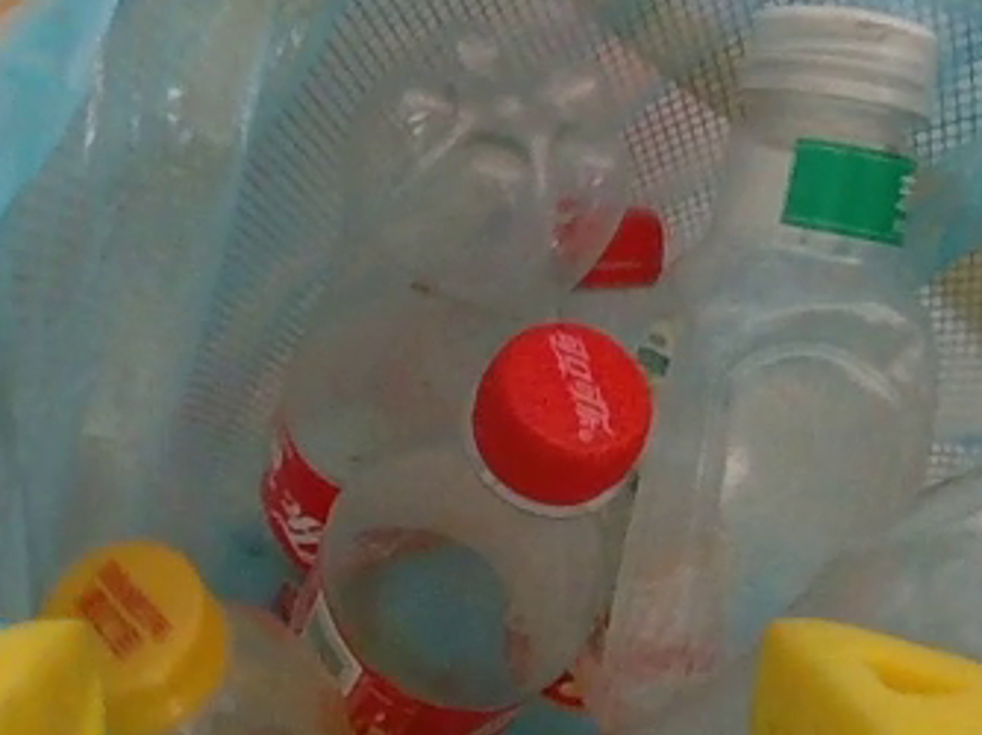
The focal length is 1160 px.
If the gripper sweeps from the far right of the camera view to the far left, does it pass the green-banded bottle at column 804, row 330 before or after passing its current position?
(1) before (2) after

(1)

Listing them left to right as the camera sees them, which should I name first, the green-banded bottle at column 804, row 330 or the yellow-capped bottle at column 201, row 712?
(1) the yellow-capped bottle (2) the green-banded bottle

(1)

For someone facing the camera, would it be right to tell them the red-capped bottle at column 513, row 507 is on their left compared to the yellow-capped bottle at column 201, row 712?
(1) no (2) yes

(2)

